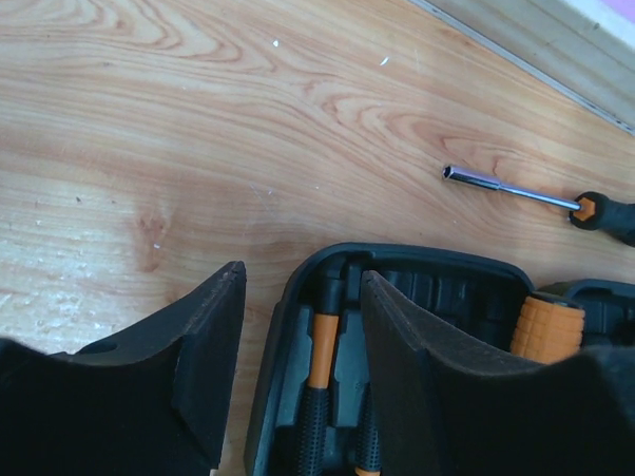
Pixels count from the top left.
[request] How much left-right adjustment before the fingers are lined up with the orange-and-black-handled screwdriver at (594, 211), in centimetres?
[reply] Roughly 18.0 centimetres to the right.
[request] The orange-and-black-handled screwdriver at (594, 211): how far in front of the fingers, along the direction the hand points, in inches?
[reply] Looks like 3.7 inches.
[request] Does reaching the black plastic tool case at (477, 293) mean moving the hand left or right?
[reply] For the black plastic tool case at (477, 293), it's right.
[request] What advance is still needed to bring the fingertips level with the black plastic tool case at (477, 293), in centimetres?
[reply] It's 3.8 centimetres.
